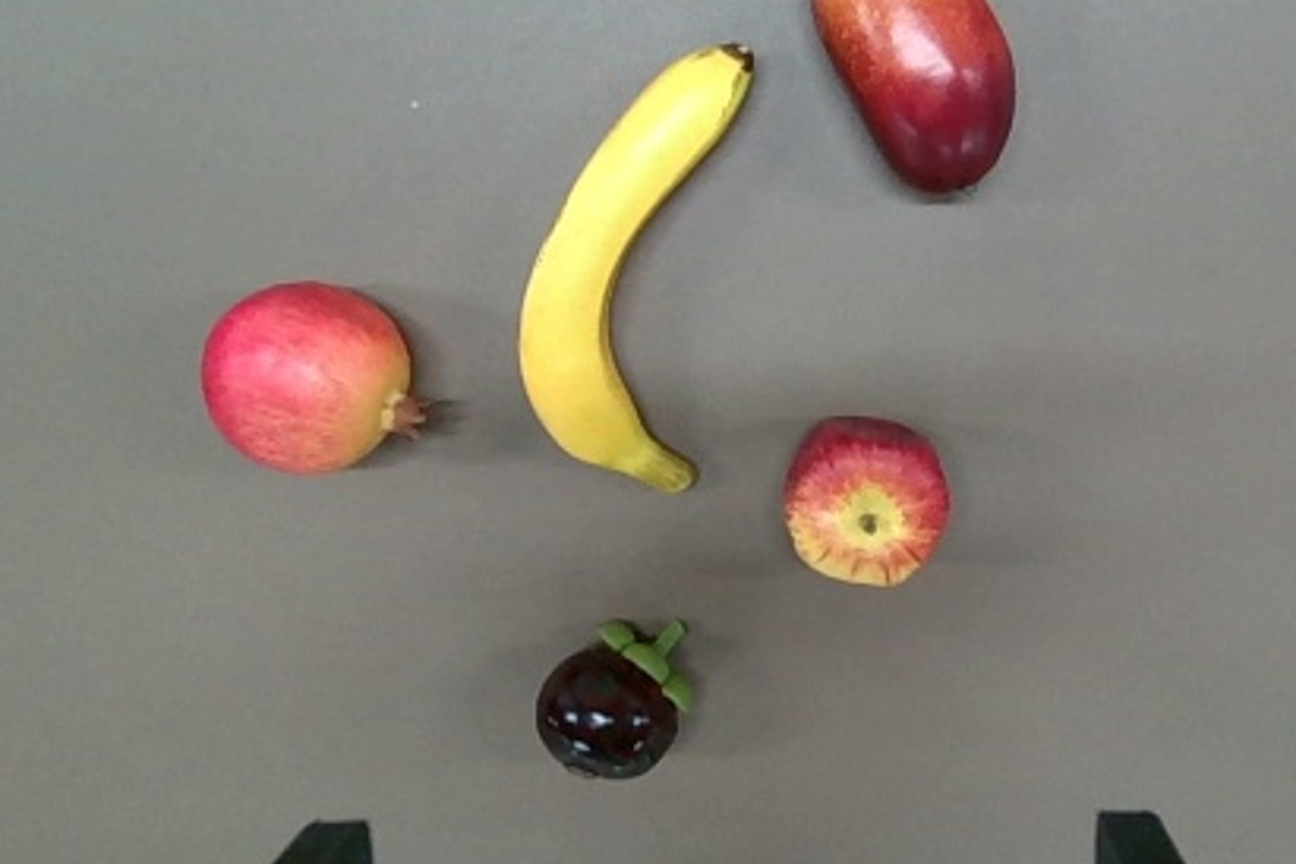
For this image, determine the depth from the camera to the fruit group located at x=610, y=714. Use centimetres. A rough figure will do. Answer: 52
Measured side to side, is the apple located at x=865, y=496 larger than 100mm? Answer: No
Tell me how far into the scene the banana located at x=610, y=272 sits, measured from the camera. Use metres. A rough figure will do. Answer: 0.50
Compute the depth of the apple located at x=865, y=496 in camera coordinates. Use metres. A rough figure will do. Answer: 0.49
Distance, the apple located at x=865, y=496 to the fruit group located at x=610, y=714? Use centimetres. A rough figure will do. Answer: 15
